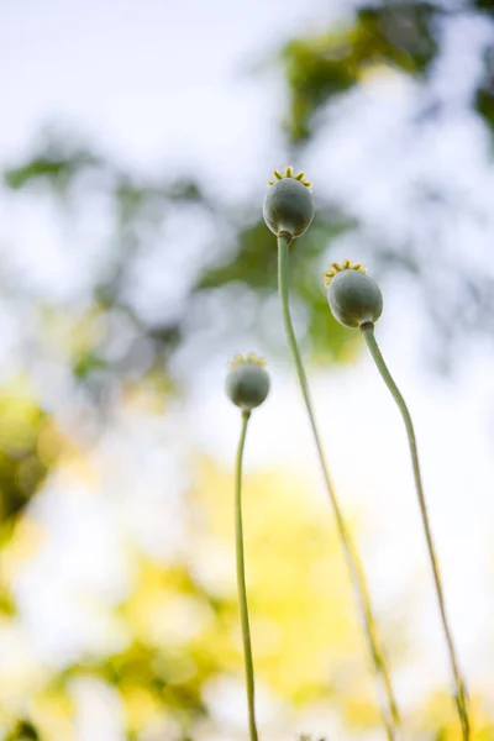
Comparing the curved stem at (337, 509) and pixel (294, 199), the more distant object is pixel (294, 199).
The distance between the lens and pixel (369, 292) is 542 mm.
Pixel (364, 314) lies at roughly 540 mm from the camera.
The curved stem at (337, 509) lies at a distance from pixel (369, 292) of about 126 mm.
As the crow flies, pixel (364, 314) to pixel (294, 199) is 78 mm.
